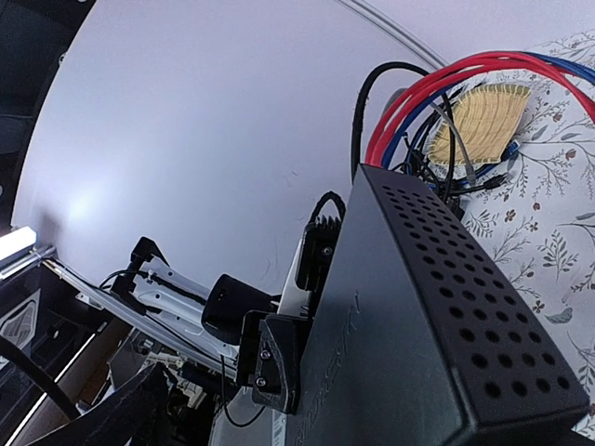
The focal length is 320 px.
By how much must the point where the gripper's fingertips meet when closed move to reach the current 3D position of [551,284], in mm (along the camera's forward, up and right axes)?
(127, -5, 228)

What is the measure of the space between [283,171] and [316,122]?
14.2 centimetres

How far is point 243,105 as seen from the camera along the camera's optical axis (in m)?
0.70

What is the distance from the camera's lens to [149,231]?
2.514 ft

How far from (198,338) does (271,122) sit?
624 millimetres

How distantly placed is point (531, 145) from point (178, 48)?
75.0 centimetres

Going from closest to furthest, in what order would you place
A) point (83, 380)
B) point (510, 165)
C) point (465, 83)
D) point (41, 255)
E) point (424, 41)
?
1. point (510, 165)
2. point (465, 83)
3. point (424, 41)
4. point (41, 255)
5. point (83, 380)

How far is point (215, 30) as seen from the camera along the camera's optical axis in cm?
64.7

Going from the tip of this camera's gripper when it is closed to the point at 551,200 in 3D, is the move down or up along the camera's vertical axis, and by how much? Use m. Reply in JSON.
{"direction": "up", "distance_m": 0.075}

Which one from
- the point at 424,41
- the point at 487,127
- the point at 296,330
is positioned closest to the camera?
the point at 296,330

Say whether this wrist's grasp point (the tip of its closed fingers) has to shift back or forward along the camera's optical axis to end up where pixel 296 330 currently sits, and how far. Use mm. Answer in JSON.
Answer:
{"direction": "forward", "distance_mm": 112}

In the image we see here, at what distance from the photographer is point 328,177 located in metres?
0.76

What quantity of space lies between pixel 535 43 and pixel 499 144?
10.16 inches

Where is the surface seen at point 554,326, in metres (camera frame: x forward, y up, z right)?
(0.197, -0.089, 0.216)

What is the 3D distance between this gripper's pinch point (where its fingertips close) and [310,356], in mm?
60

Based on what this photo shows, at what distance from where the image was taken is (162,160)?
0.72 m

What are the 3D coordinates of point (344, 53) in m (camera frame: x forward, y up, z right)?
(0.681, 0.403, 0.109)

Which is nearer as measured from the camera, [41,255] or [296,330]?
[296,330]

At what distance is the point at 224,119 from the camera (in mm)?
707

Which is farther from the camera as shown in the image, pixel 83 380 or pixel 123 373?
pixel 83 380

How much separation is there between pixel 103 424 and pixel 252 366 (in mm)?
177

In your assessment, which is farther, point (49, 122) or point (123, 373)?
point (123, 373)

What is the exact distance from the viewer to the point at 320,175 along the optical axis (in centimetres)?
75.5

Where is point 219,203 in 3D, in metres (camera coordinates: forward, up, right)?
(0.759, 0.043, -0.194)

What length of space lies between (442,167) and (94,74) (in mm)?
853

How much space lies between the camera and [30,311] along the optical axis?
109.73 inches

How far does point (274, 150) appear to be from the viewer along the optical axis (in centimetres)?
73.4
